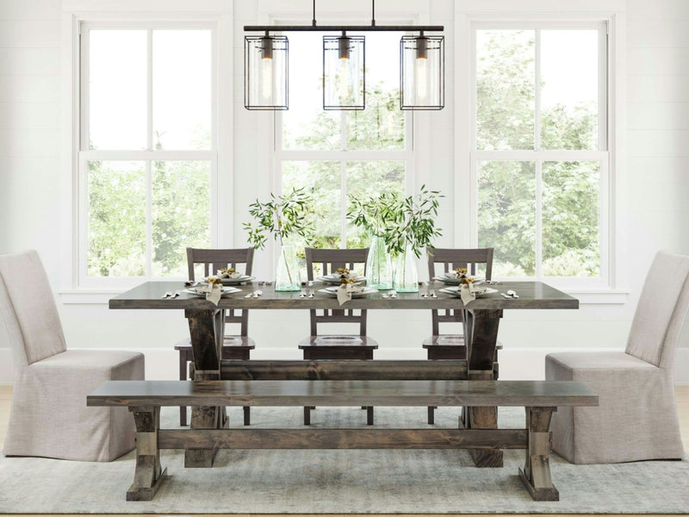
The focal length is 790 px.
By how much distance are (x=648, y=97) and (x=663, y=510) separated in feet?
10.7

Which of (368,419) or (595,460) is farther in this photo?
(368,419)

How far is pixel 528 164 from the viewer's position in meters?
5.55

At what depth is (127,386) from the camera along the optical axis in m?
3.35

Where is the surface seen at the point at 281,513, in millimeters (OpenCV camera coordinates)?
(-247, 993, 3086)

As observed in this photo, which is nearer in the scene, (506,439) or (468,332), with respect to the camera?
(506,439)

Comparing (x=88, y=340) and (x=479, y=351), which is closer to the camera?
(x=479, y=351)

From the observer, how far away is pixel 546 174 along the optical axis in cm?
554

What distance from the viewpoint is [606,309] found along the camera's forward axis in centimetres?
550

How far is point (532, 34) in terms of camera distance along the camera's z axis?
217 inches

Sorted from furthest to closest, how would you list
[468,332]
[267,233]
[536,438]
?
1. [267,233]
2. [468,332]
3. [536,438]

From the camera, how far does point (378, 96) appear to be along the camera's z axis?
550 cm

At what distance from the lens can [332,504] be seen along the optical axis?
3.16 meters

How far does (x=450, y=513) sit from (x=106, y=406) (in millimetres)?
1498

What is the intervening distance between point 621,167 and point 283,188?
7.67 ft

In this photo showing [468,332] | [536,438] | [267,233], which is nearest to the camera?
[536,438]

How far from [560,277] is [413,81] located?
2607 mm

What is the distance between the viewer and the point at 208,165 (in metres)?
5.52

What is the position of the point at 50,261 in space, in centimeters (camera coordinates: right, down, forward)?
(-206, 2, 553)

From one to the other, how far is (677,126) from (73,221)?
4.23 metres

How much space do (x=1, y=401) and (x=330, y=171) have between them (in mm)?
2627

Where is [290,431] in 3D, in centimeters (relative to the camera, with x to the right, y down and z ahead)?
(-22, 72, 329)

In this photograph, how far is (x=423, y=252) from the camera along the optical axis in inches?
212
